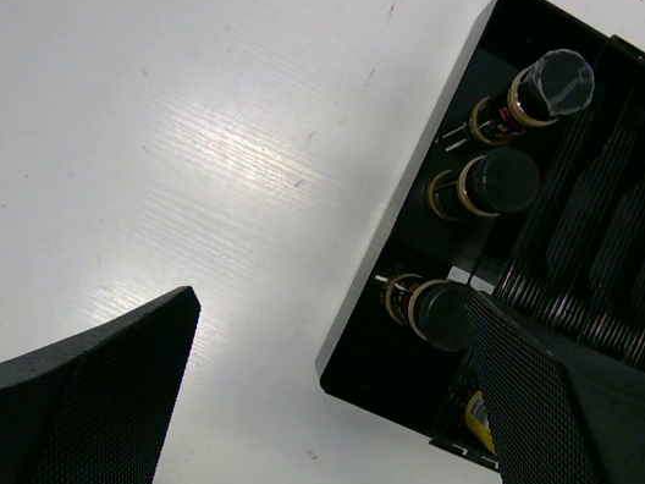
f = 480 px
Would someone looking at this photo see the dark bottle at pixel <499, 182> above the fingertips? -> yes
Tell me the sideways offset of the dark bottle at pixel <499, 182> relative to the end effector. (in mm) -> right: 92mm
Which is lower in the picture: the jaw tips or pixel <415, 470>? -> pixel <415, 470>
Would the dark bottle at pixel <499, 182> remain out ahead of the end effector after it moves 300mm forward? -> no
